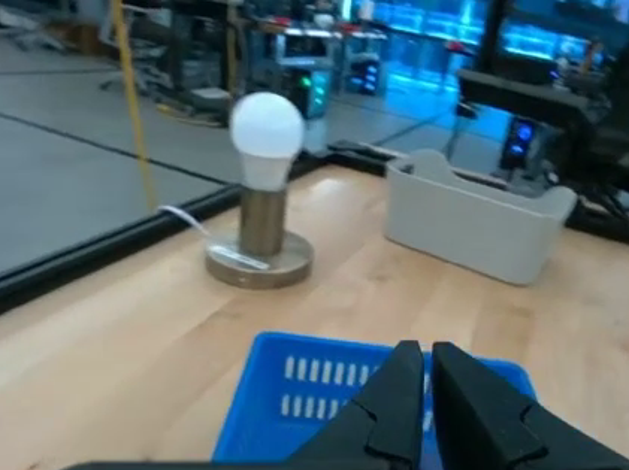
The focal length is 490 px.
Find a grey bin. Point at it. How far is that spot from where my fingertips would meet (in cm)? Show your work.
Where the fingertips would meet: pixel (425, 357), depth ≈ 11.0 cm
Grey bin: pixel (487, 229), depth ≈ 49.3 cm
Ahead = object depth - fingertip depth = 49.3 - 11.0 = 38.3 cm
Right of the fingertips ≈ 9.9 cm
Down from the fingertips ≈ -6.4 cm
Total distance = √(ahead² + right² + down²) = √(38.3² + 9.9² + (-6.4)²) = 40.1 cm
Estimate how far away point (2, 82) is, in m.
4.091
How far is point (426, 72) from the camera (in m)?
4.920
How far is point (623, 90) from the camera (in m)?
0.604
